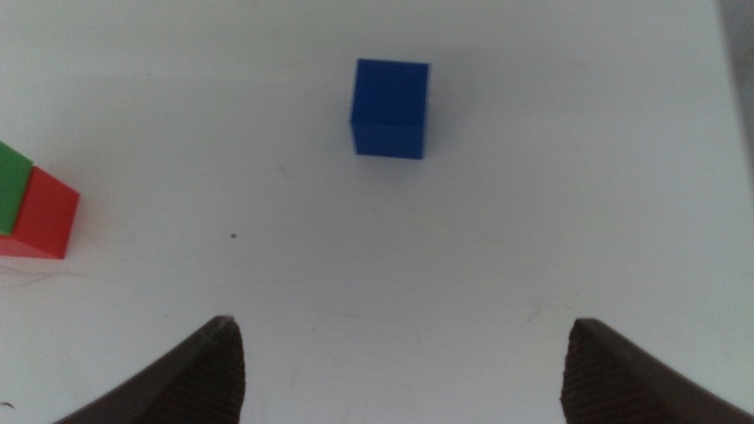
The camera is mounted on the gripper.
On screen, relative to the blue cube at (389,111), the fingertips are lower.
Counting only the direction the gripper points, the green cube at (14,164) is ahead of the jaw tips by 22.1 centimetres.
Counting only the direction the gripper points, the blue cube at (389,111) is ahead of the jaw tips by 26.5 centimetres.
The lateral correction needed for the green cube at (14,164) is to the left.
